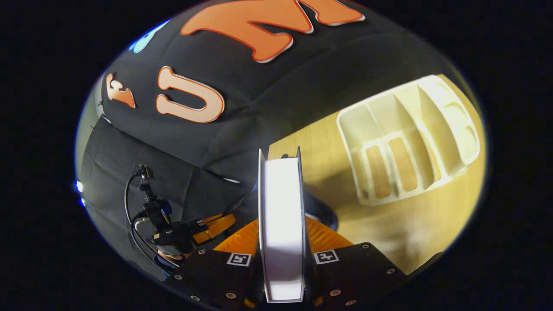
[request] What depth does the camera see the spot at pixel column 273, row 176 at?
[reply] About 12.6 centimetres
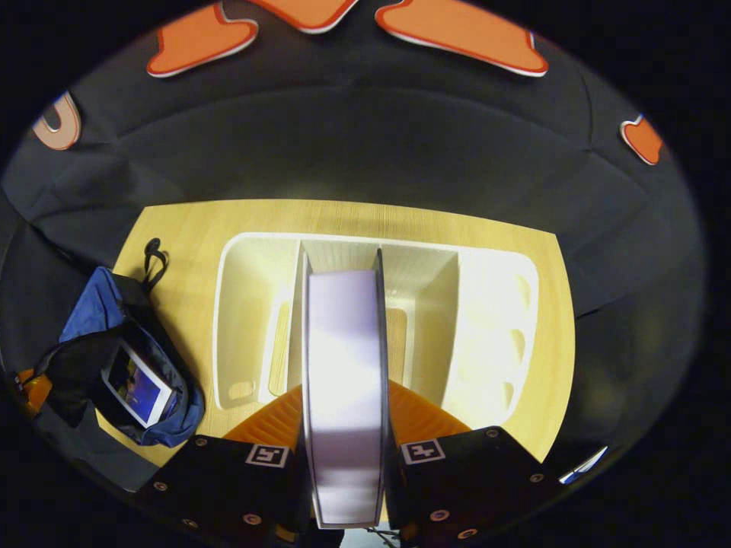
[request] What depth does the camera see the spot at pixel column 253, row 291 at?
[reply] About 31.7 centimetres
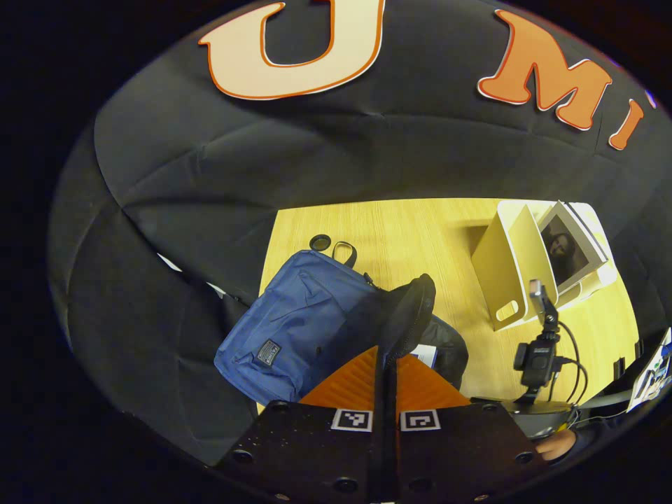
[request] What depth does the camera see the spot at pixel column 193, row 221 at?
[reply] About 54.0 centimetres
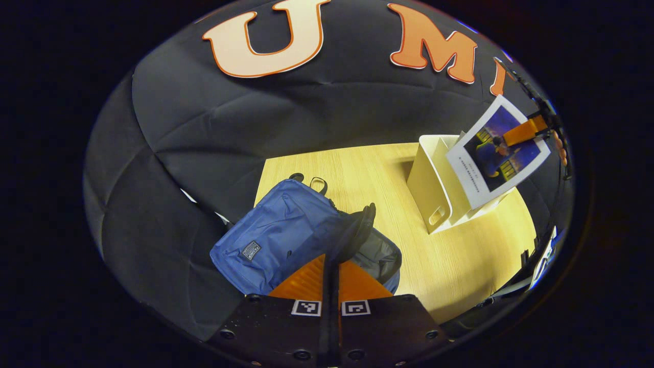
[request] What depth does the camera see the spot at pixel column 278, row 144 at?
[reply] About 60.3 centimetres
